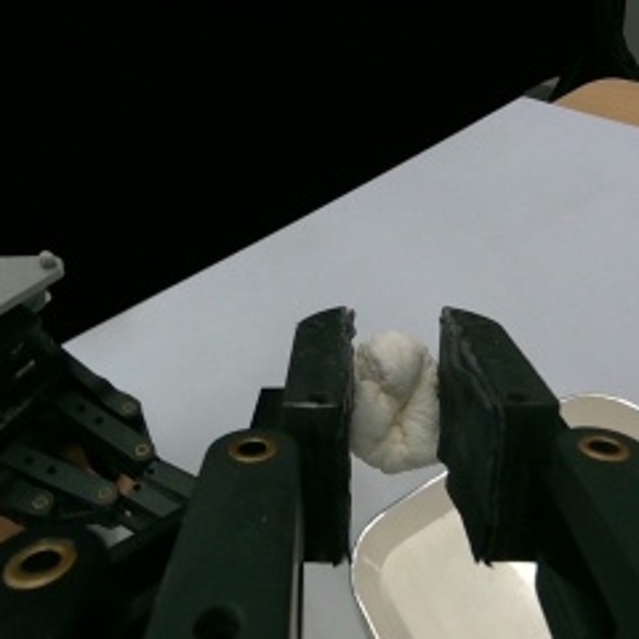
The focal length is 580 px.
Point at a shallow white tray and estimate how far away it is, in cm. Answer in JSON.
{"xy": [435, 595], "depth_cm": 23.9}
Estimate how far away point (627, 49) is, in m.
1.13
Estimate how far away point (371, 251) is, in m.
0.46
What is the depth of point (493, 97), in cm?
112.9
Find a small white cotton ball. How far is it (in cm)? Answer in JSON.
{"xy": [395, 419], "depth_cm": 8.9}
